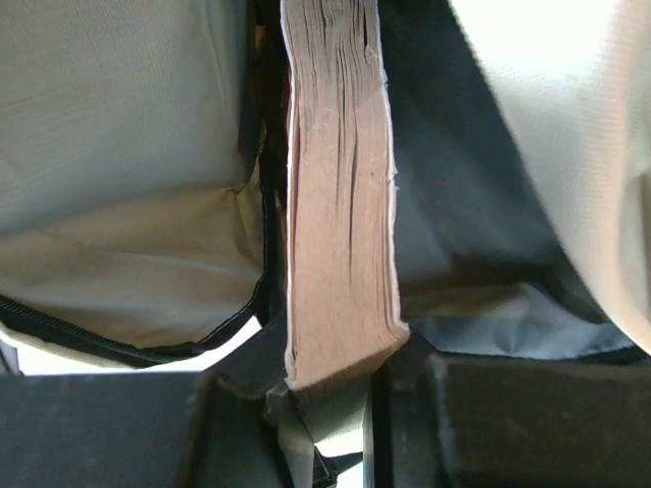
<question>Tell me the distance from the camera to point (x=354, y=316). Tell me briefly.</question>
<answer>Roughly 8.0 centimeters.</answer>
<question>how far away is point (x=26, y=378) from the camera in this shot
Tell me briefly.</question>
<answer>It's roughly 3.5 centimeters from the lens.</answer>
<question>ok so point (x=496, y=334) and point (x=195, y=220), which one is further away from the camera in this shot
Tell me briefly.</question>
<answer>It's point (x=195, y=220).</answer>
<question>What distance is point (x=137, y=354) from the camera at? Tell me briefly.</question>
<answer>21.3 centimeters, roughly.</answer>
<question>Would you say point (x=426, y=321) sits under 9.8 centimeters away from the camera?</question>
<answer>no</answer>
<question>What depth would a depth sensor at the camera report for point (x=20, y=282)? Tell me briefly.</question>
<answer>The camera is 18.6 centimeters from point (x=20, y=282).</answer>
